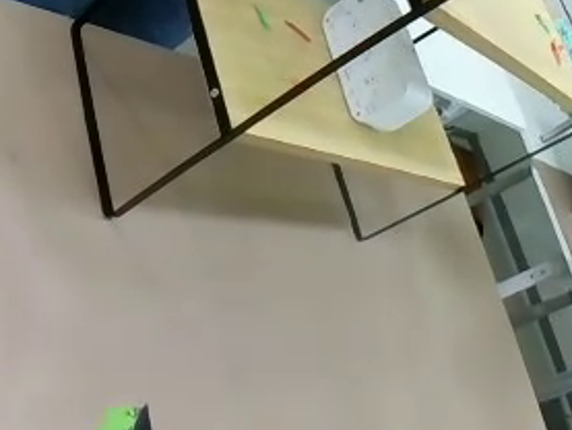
Compare the point at (319, 27) with the point at (38, 81): which one is closer to the camera?
Answer:
the point at (38, 81)
depth from camera for the point at (440, 323)
(Unit: meters) Roughly is fine.
Answer:
1.03 meters
Which is nearer in depth, the point at (385, 391) or the point at (137, 369)?
Answer:
the point at (137, 369)
Could you tell me how far apart the point at (38, 205) and the point at (137, 369) really are (meters)? Roughly is fine.
Answer:
0.16 meters
what depth is the point at (38, 205) at
(Unit: meters) Roughly is fine.
Answer:
0.59 meters
If you stretched a string from the point at (228, 391) straight to the point at (385, 391), how long would it be (meters)? Roughly is fine.
Answer:
0.26 meters
